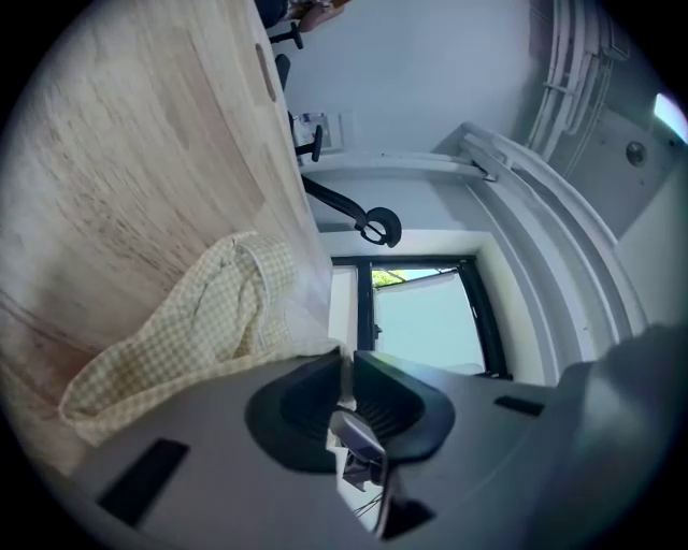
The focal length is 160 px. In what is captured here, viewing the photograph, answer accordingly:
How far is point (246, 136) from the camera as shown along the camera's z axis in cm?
15.9

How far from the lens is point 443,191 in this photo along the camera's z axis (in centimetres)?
122.8

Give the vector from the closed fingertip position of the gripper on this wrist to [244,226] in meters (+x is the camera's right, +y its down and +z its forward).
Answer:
(-0.133, -0.112, 0.072)

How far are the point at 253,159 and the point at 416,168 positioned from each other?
1371 mm

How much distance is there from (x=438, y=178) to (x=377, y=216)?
1259 mm

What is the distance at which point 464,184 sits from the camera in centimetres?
126.5

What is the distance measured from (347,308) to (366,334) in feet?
0.700

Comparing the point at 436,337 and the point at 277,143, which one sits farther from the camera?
the point at 436,337

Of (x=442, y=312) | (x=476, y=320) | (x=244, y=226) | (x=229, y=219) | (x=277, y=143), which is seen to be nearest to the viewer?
(x=229, y=219)

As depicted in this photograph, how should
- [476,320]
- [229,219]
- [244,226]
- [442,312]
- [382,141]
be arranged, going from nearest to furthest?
1. [229,219]
2. [244,226]
3. [476,320]
4. [442,312]
5. [382,141]

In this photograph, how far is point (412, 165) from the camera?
1.116 meters

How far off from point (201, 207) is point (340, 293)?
1.020 meters

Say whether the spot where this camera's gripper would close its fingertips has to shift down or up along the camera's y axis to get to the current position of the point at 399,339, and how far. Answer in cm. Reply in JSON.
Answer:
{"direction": "down", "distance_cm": 44.3}

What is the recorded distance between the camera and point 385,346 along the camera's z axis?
43.99 inches

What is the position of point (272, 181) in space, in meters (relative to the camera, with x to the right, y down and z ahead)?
(-0.121, -0.156, 0.241)

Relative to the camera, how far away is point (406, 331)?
1.119m

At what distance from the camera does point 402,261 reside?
1.138 m

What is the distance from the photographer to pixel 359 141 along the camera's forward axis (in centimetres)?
129.3

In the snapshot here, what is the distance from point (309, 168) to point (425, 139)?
116.0cm

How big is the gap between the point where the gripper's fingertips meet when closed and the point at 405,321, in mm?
1191

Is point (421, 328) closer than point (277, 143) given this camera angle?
No

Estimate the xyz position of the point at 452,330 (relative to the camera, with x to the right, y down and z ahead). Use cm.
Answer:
(76.6, 41.0, 99.0)

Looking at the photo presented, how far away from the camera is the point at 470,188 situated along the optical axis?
1.232m

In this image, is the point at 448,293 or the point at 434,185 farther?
the point at 434,185

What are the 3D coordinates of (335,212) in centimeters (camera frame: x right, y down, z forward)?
(-5.4, -41.6, 107.1)

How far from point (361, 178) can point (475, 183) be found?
1.077m

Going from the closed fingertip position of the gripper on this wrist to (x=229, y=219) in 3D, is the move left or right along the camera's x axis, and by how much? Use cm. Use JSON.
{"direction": "left", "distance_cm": 13.5}
